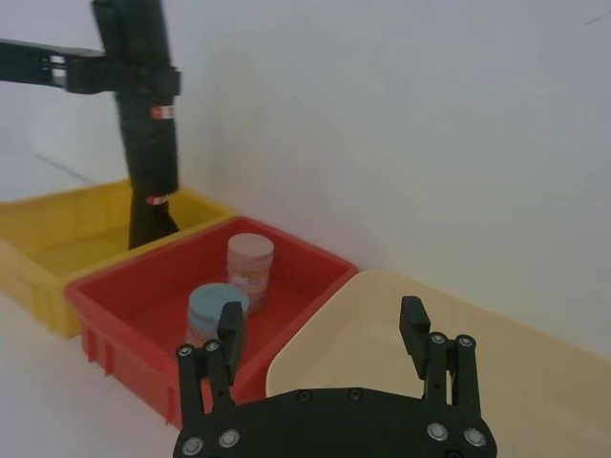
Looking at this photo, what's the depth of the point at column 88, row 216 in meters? ~0.496 meters
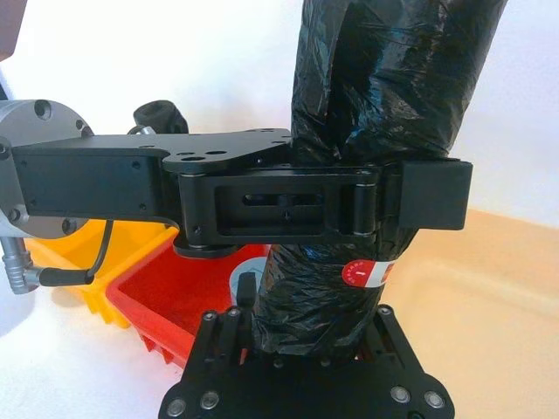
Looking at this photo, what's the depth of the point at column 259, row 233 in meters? ~0.101 meters
